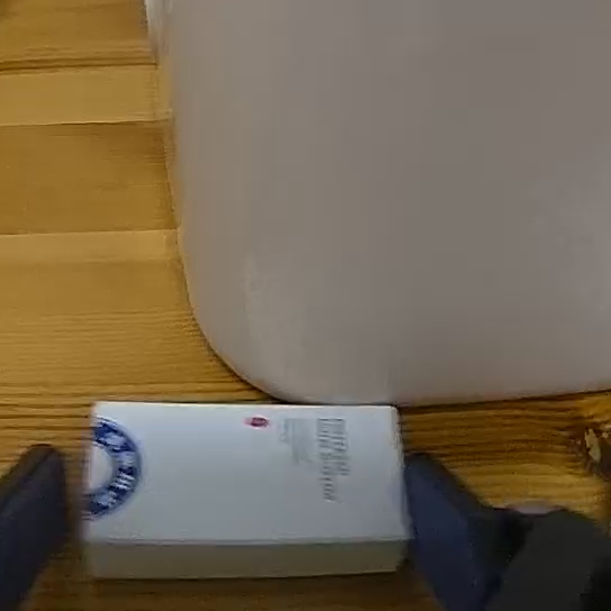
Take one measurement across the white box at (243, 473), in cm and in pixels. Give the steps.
Real size ≈ 3.1 cm
Opposite edges: (243, 404), (243, 575)
Apparent size = 575 − 404 = 171 px
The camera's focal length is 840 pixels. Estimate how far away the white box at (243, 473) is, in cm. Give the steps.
Distance = focal length × real size / apparent size = 840 × 3.1 / 171 = 15.2 cm
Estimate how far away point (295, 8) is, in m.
0.100
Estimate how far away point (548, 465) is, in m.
0.170
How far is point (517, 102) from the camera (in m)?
0.106
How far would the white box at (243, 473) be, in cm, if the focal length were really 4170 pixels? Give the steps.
Distance = focal length × real size / apparent size = 4170 × 3.1 / 171 = 75.6 cm
